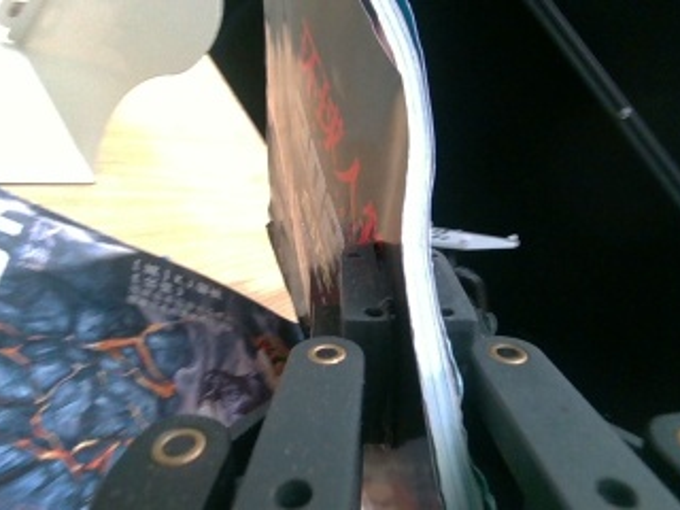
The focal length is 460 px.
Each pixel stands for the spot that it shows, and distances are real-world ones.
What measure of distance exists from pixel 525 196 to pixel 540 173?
6.6 centimetres

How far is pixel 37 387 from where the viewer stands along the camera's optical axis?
0.611 ft

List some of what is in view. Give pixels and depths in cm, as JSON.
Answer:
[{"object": "dark-covered magazine", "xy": [28, 351], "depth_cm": 19.2}]

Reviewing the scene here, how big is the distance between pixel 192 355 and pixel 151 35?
0.213 metres

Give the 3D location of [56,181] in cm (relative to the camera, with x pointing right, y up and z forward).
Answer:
(-19.7, 5.1, 31.8)

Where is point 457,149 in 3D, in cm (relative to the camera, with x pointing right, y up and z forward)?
(30.6, 27.3, 119.5)

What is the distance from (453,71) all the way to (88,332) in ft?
3.731

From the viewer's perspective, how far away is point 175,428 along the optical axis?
5.9cm

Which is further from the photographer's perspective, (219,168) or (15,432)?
(219,168)

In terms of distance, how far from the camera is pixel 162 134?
44.6 centimetres

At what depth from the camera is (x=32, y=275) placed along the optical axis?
0.215 m

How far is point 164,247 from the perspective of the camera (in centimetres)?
36.6

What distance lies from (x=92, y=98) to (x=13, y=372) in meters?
0.227

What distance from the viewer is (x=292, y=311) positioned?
452 millimetres

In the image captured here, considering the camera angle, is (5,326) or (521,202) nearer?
(5,326)

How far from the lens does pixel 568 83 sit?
1040mm

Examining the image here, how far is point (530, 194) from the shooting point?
1139 mm

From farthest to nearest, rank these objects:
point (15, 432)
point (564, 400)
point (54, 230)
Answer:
point (54, 230) → point (15, 432) → point (564, 400)
